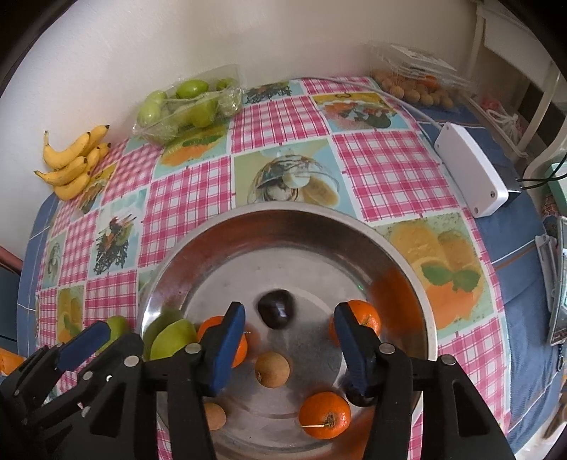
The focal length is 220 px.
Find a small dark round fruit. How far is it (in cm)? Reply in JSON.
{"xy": [276, 305], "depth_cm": 15.9}
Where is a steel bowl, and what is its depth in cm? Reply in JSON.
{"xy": [312, 251], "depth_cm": 17.9}
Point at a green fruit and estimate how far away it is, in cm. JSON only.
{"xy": [180, 333], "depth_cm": 14.4}
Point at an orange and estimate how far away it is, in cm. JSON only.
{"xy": [325, 408], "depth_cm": 11.3}
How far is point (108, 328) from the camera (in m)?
0.119
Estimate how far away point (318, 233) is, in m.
0.169
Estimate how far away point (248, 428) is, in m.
0.132
